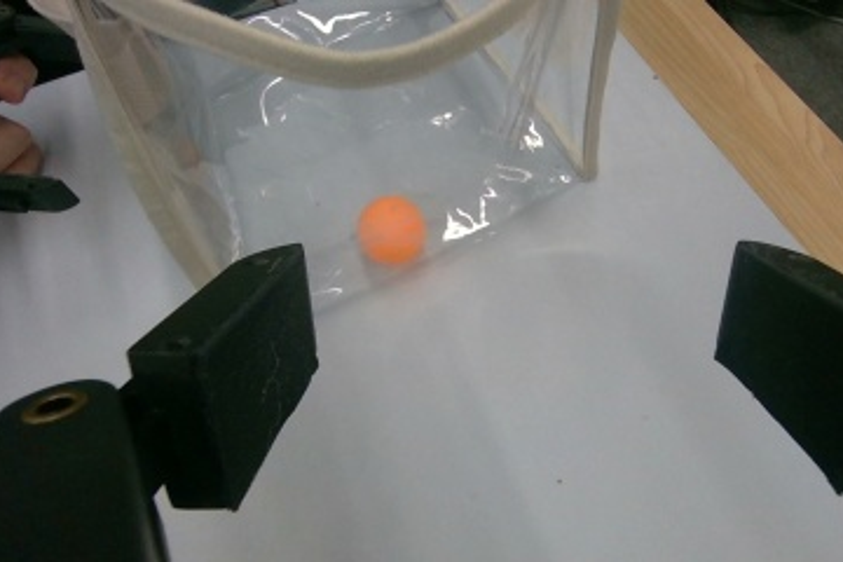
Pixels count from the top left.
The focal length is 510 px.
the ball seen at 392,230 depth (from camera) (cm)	32.4
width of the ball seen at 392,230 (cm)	4.2
